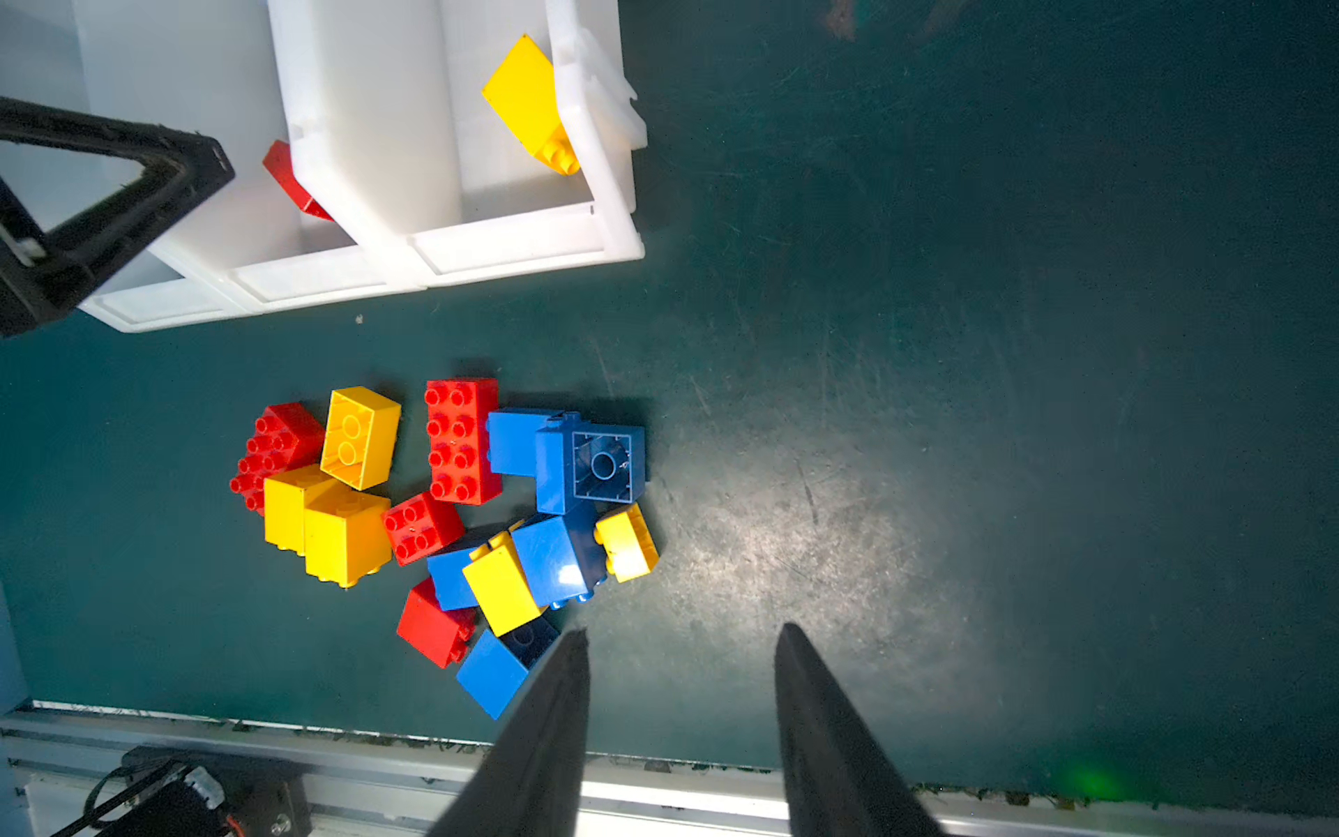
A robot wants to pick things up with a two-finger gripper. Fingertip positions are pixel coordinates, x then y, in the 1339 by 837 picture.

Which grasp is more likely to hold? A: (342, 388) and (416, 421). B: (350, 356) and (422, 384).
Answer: A

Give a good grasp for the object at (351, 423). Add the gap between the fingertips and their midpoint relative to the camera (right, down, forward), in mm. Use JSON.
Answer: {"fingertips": [[325, 418], [420, 471]], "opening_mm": 77, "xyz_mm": [-186, 31, 291]}

